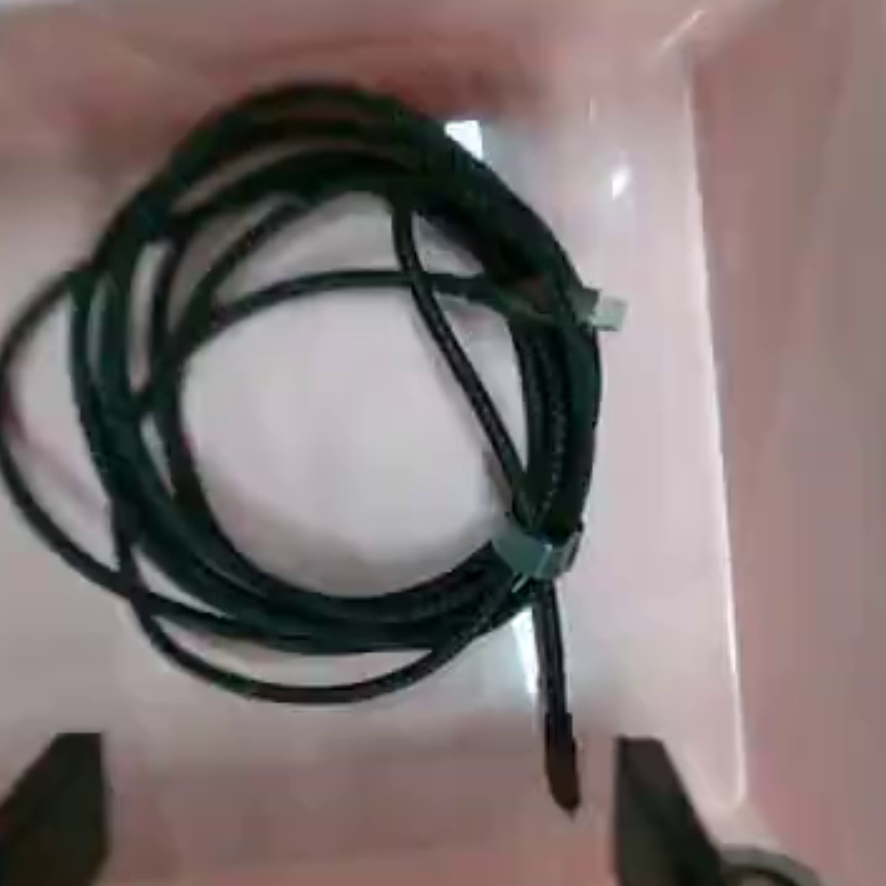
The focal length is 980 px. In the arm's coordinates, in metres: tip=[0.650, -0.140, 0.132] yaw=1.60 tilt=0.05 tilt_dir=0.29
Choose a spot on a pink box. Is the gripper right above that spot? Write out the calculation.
Pink box: at (676, 53)
Where the gripper would land: (387, 547)
Offset right in the image ≈ 0.074 m
Offset up in the image ≈ 0.130 m
Image right, in the arm's axes = (cos(yaw), sin(yaw)) = (cos(1.60), sin(1.60)) = (-0.029, 1.000)
Image up, in the arm's axes = (-sin(yaw), cos(yaw)) = (-1.000, -0.029)
Move = offset right · image right + offset up · image up = 0.074 · (-0.029, 1.000) + 0.130 · (-1.000, -0.029) = (-0.132, 0.070) m
Target = tip + move = (0.650, -0.140) + (-0.132, 0.070) = (0.518, -0.070) m
Length of the move = √((-0.132)² + 0.070²) = 0.149 m
Lined up (within 0.02 m)? 0.149 ≥ 0.02, so no
